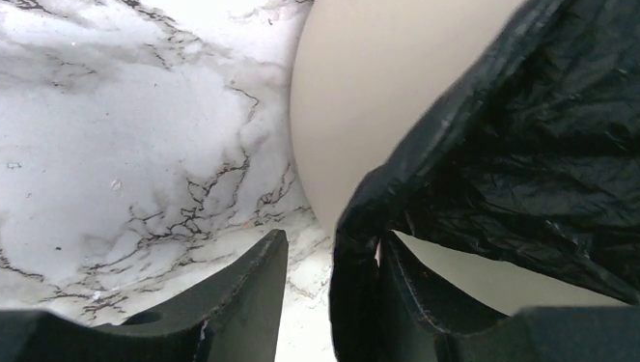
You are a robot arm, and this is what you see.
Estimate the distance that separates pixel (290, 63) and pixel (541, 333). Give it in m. 0.186 m
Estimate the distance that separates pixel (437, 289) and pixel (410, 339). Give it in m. 0.019 m
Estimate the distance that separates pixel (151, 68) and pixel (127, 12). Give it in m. 0.020 m
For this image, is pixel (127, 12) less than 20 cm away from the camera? Yes
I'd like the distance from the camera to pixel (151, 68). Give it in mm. 163 mm
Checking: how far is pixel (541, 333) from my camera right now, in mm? 32 mm
